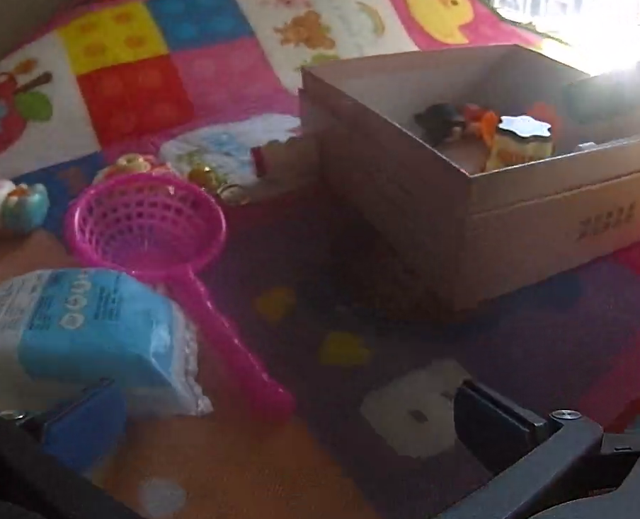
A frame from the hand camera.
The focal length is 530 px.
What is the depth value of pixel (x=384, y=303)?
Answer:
It's 0.248 metres away.
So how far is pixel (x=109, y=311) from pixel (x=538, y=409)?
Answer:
That's roughly 0.170 metres.
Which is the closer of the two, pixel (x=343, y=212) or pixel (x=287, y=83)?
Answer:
Pixel (x=343, y=212), by the look of it.
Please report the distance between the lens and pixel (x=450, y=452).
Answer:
About 0.180 metres.
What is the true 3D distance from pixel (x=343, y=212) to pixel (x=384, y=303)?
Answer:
They're about 0.085 metres apart.
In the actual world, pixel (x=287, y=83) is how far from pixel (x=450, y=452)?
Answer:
Around 0.434 metres, point to point.
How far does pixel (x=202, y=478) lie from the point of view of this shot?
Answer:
Roughly 0.175 metres from the viewpoint.
